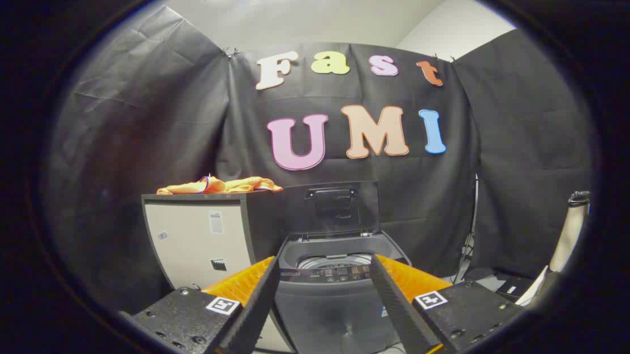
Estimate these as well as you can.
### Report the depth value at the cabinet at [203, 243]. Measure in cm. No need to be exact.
roughly 38 cm

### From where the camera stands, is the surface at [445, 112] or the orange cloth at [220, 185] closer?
the orange cloth at [220, 185]

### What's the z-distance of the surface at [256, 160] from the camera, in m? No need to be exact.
roughly 0.89 m

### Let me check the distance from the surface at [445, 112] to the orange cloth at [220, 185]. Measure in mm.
roughly 1188 mm

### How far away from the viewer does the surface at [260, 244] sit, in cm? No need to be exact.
roughly 42 cm

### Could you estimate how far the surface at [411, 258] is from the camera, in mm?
roughly 833 mm

